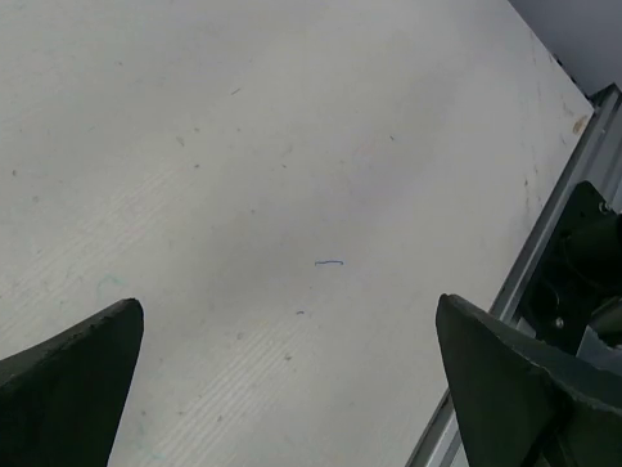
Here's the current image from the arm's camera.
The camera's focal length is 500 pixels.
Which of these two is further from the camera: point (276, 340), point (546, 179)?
Point (546, 179)

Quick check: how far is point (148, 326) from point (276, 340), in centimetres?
8.2 centimetres

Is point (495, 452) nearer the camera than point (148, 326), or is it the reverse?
Point (495, 452)

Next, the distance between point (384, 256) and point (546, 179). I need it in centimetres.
24.4 centimetres

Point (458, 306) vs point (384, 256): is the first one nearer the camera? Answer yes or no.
Yes

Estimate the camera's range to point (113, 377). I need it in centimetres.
12.7 centimetres

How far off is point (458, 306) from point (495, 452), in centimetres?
3.7 centimetres

